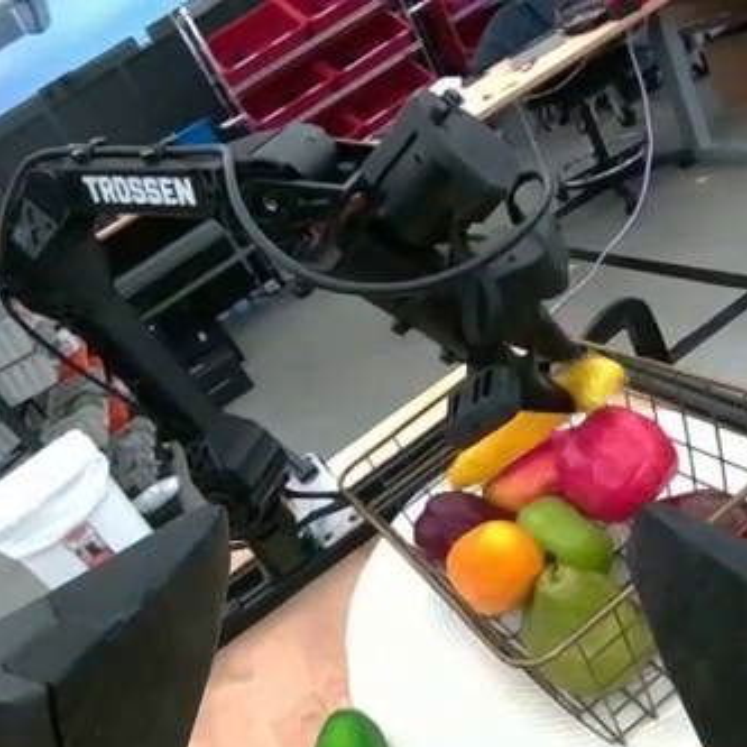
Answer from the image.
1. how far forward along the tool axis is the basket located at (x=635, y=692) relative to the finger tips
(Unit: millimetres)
259 mm
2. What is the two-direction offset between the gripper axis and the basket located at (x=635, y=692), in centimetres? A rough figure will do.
right 16 cm, then down 26 cm
